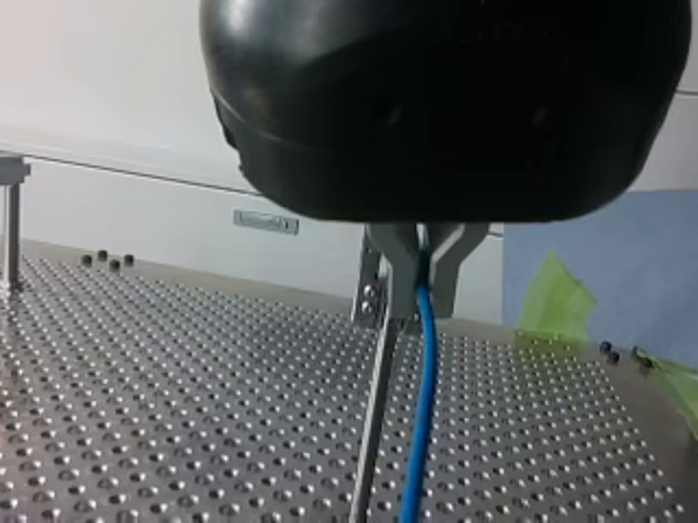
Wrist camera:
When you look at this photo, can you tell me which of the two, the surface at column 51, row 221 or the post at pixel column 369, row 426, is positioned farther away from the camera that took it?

The surface at column 51, row 221

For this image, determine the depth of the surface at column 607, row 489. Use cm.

~37.4 cm

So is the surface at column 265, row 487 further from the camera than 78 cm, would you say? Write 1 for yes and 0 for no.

0

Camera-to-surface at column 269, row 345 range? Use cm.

~52.7 cm

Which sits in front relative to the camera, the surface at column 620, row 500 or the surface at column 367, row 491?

The surface at column 367, row 491

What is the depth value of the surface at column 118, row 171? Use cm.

~119.0 cm

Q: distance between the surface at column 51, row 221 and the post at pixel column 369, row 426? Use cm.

~109.6 cm

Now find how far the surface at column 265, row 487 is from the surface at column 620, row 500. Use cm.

~19.9 cm

